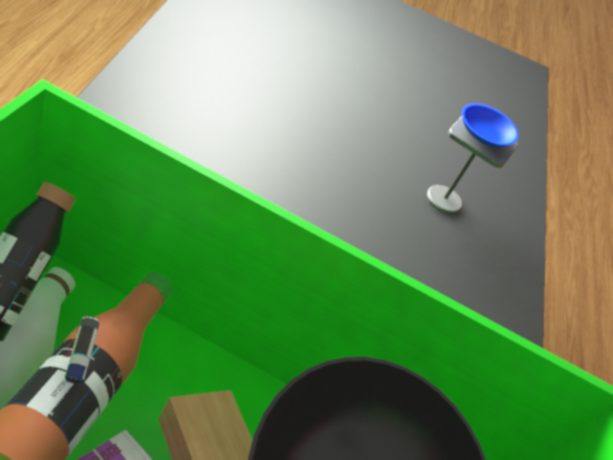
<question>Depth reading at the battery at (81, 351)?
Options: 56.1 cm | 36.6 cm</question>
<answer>56.1 cm</answer>
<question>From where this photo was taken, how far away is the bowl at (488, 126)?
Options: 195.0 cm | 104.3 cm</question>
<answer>104.3 cm</answer>
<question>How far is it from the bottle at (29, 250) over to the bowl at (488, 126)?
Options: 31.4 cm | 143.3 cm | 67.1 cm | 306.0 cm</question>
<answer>67.1 cm</answer>
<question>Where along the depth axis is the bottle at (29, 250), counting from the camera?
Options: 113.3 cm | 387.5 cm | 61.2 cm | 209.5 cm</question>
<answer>61.2 cm</answer>
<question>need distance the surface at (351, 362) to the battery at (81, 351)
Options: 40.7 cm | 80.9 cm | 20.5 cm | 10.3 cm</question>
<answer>20.5 cm</answer>
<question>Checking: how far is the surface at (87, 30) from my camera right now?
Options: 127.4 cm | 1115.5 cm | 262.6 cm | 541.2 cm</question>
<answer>262.6 cm</answer>
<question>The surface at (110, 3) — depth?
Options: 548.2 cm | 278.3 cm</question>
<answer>278.3 cm</answer>
